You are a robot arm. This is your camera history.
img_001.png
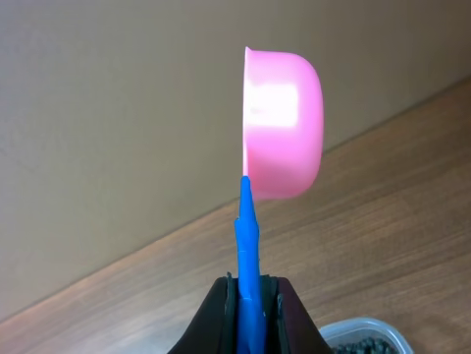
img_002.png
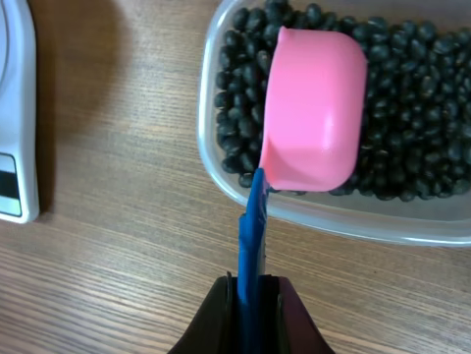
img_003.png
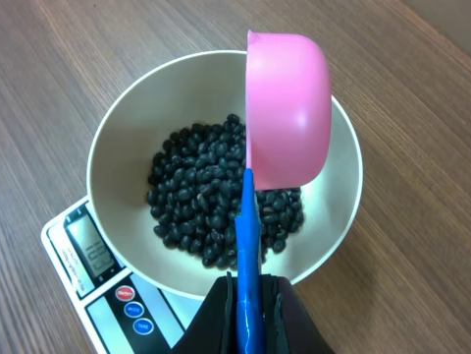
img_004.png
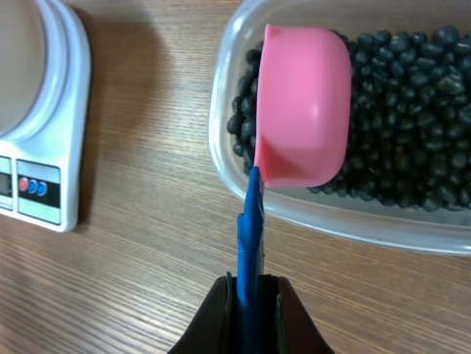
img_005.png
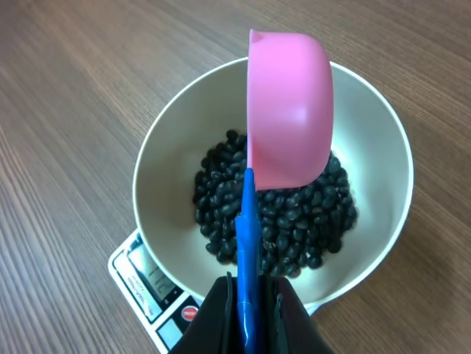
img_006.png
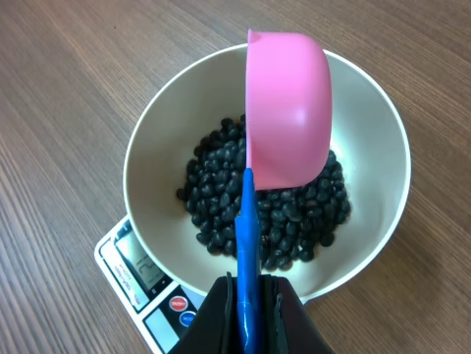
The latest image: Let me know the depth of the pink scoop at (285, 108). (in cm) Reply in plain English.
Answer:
Approximately 12.3 cm.
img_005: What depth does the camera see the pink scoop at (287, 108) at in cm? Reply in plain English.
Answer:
12.3 cm or so.
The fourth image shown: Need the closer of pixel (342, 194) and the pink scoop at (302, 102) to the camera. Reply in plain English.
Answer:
The pink scoop at (302, 102) is nearer the lens.
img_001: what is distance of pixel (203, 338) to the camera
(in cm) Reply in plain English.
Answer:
About 6.1 cm from the camera.
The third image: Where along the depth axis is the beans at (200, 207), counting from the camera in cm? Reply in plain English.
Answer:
Depth: 23.3 cm.
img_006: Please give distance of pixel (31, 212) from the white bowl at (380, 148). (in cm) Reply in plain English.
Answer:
Around 32.8 cm.
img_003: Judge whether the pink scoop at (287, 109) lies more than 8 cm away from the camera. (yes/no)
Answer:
yes
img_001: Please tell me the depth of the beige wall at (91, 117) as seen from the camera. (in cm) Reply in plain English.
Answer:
Close to 43.6 cm.
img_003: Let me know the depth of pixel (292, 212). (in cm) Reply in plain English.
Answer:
It's about 23.8 cm away.
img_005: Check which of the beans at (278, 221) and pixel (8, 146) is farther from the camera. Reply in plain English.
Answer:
It's pixel (8, 146).
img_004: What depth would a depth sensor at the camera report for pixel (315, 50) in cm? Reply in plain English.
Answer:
12.6 cm, roughly.
